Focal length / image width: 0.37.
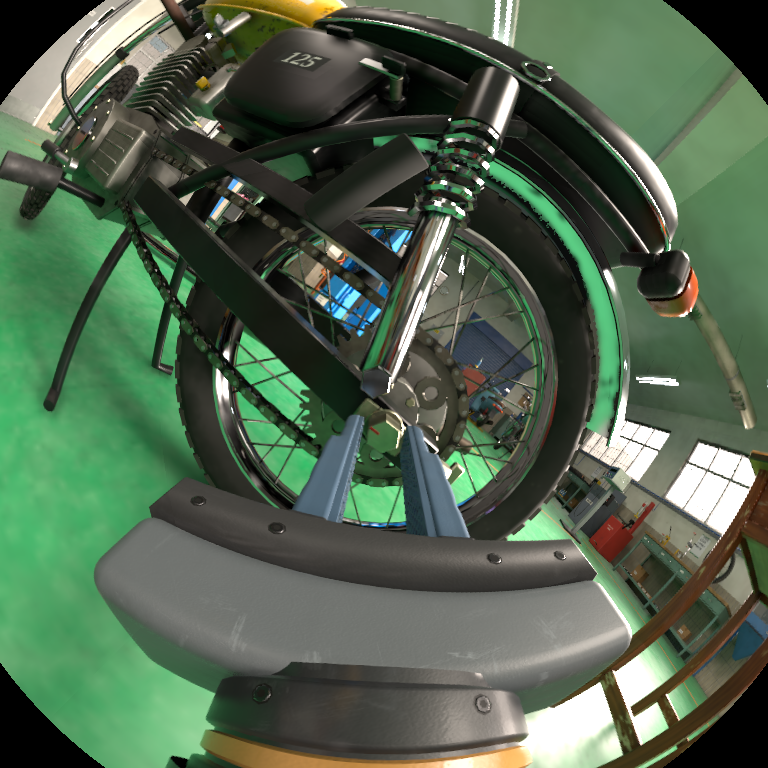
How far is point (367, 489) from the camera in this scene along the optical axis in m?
0.759

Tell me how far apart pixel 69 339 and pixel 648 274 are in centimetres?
72.6

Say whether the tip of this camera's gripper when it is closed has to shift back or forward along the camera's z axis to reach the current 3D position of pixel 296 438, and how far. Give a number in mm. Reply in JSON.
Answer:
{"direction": "forward", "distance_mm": 72}

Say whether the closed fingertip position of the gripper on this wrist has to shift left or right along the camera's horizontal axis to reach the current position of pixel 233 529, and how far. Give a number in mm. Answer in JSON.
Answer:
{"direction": "left", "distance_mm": 36}

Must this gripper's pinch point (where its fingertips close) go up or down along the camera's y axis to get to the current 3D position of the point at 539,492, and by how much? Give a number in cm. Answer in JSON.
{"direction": "down", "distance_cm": 11.1}

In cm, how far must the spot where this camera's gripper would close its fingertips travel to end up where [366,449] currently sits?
8.4

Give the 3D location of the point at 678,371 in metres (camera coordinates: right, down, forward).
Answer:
(5.601, -0.238, 3.362)

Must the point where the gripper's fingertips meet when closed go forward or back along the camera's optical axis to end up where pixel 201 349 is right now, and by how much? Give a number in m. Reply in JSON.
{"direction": "forward", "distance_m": 0.054}

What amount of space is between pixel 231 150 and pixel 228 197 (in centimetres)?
6.0

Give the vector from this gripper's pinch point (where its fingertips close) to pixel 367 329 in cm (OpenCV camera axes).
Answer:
(-1.4, -8.8, 5.5)

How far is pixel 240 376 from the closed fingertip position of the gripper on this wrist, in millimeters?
174

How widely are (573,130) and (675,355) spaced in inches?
231.28

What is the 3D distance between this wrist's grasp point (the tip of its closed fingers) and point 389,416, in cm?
1.9

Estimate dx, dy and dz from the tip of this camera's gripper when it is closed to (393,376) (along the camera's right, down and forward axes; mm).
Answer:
(8, -43, -3)

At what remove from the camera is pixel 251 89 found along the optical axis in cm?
16.9

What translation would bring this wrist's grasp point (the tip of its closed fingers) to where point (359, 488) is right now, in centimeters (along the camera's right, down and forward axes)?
(-6.5, 24.4, 53.0)

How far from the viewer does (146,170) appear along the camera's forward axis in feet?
0.724

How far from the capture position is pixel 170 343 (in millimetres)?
601

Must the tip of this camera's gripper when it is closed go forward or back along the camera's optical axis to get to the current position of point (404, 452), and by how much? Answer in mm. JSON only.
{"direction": "back", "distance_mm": 19}

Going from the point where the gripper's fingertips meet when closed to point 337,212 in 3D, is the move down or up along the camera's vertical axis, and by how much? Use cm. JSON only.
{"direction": "up", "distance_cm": 15.3}
